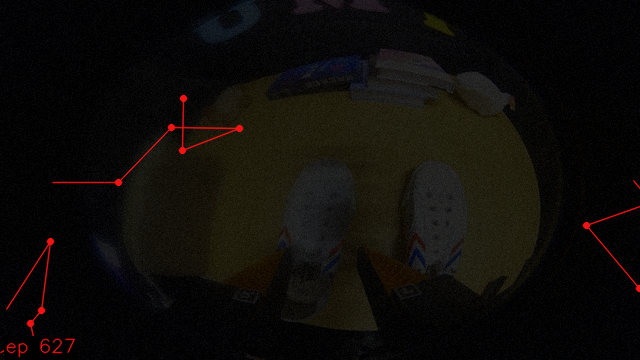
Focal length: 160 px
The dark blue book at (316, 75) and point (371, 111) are 7 in apart.
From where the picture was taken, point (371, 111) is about 12 in away.
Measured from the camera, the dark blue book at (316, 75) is 12 in away.
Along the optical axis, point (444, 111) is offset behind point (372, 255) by 5 in.
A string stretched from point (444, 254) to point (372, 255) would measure 4 in.
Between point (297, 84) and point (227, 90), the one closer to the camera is point (297, 84).
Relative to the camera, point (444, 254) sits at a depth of 5 in.
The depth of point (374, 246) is 8 in.
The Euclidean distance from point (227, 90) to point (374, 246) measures 28 in.
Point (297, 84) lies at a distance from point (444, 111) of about 14 in.
